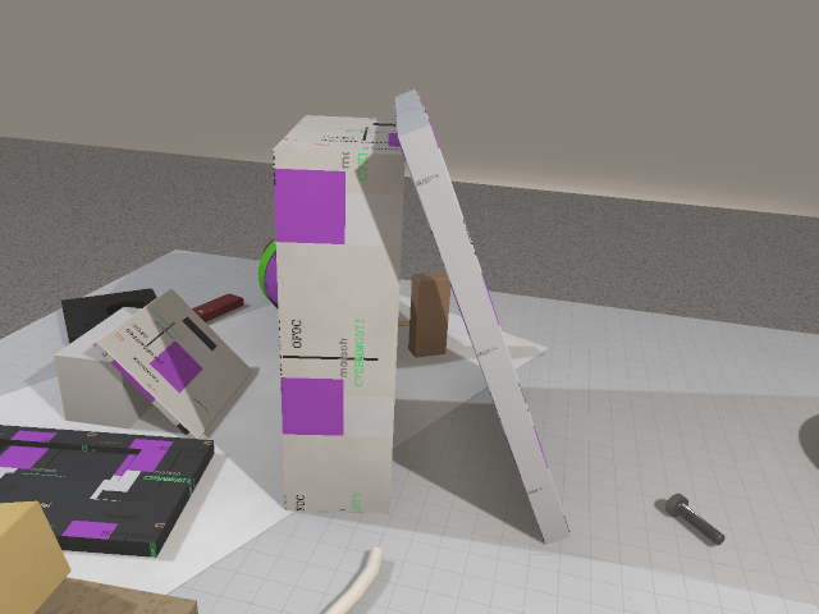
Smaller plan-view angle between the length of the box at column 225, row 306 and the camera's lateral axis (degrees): 60°
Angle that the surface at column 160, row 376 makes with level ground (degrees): 46°
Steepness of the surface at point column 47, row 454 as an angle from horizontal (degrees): 2°
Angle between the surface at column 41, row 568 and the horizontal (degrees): 76°
